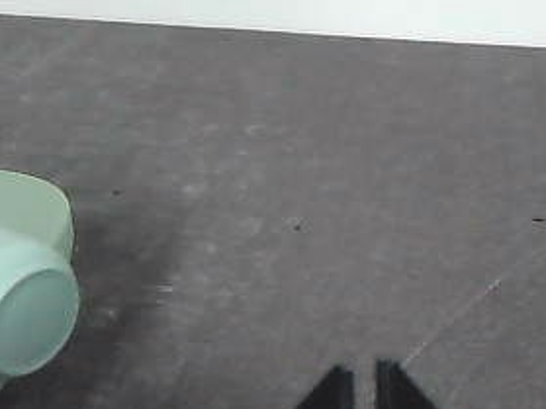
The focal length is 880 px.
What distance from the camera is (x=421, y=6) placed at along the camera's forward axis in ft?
2.34

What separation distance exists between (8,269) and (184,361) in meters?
0.17

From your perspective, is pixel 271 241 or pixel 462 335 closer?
pixel 462 335

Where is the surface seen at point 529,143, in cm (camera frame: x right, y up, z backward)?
(16.2, 3.8, -54.5)

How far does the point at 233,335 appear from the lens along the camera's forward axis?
14.66 inches

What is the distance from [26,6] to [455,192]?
44.8 centimetres

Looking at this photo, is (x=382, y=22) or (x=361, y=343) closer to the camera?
(x=361, y=343)

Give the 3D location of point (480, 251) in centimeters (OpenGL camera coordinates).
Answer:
(10.3, -2.3, -43.0)

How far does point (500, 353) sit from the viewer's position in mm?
361

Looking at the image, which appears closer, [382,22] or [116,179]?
[116,179]

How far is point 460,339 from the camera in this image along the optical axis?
370 millimetres

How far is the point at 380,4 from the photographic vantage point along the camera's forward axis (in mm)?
718

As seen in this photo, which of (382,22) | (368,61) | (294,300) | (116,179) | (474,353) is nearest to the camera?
(474,353)

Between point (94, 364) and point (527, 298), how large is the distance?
190mm

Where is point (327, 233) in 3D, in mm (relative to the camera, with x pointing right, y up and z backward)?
(28, -15, -446)

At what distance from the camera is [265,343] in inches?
14.49

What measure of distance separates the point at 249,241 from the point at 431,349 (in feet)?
0.38

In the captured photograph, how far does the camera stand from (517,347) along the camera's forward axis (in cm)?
36.4

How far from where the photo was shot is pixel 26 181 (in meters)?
0.38

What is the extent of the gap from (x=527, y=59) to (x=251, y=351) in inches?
16.73

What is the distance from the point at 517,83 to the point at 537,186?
16.8 centimetres

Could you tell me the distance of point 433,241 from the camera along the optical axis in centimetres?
44.0

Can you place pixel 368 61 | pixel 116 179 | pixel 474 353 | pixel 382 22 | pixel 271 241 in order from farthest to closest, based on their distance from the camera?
pixel 382 22, pixel 368 61, pixel 116 179, pixel 271 241, pixel 474 353
